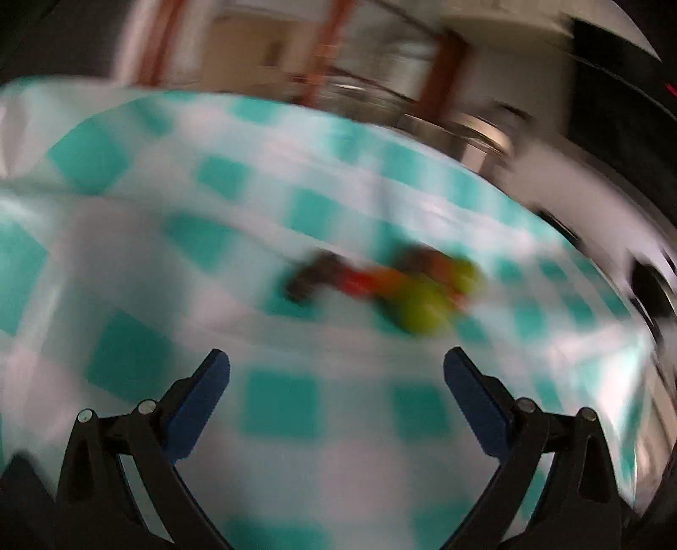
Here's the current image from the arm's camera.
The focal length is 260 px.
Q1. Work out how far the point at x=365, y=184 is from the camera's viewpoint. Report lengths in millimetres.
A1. The point at x=365, y=184 sits about 320 mm away.

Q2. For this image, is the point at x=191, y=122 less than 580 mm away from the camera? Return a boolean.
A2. true

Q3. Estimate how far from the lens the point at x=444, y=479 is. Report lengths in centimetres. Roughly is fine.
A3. Approximately 14 cm.

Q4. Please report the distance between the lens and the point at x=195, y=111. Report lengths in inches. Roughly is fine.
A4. Around 9 in.

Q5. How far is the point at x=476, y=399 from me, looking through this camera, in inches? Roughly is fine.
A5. It's roughly 3 in from the lens.

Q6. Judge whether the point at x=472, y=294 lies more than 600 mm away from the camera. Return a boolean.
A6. false

